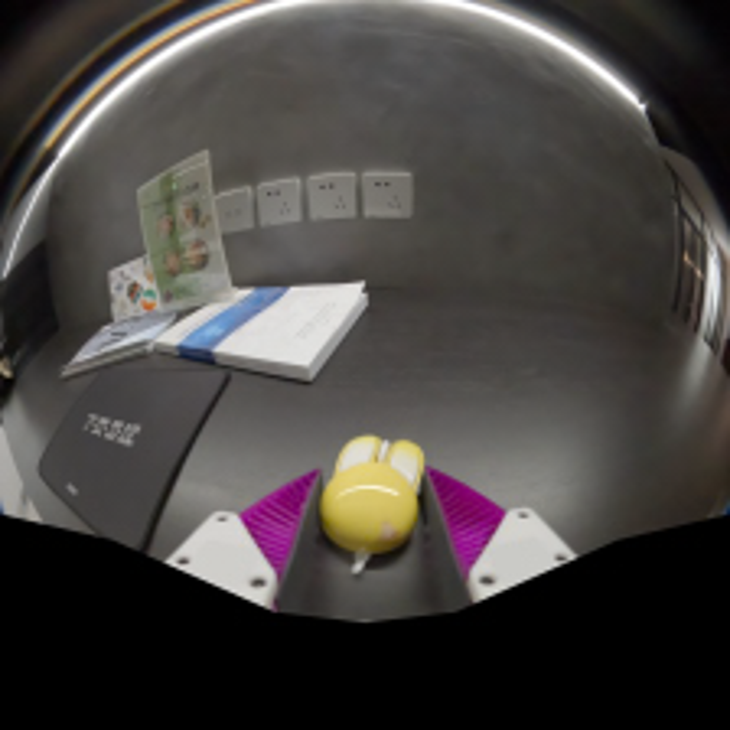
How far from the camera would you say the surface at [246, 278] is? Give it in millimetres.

Estimated at 555 mm.

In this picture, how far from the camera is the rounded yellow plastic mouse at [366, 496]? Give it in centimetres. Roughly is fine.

Depth: 13 cm.

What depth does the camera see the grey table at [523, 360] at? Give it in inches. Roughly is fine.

Around 13 in.

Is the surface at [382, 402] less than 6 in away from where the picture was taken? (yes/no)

No

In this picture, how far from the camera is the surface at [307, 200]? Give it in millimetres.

Around 464 mm.

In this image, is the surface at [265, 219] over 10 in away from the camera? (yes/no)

Yes

